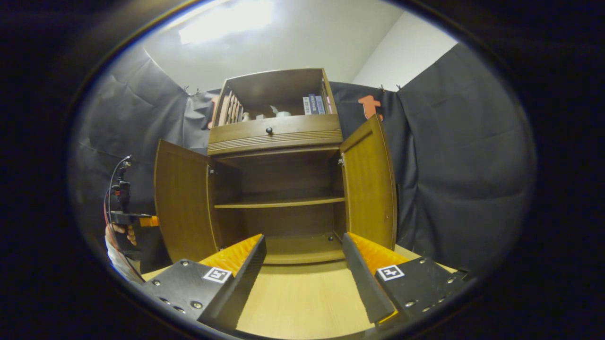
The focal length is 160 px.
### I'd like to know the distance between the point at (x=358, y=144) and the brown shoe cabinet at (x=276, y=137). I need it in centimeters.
27.5

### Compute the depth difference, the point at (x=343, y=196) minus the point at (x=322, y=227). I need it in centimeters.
-27.5

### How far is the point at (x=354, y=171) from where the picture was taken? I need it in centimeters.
43.6

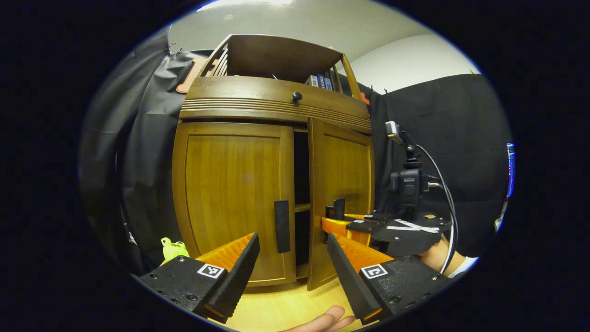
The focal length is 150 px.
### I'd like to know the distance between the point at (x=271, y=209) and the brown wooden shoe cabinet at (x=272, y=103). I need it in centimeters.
26.5

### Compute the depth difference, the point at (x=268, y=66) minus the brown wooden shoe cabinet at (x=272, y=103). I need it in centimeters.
30.7

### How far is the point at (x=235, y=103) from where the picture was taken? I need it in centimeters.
27.6

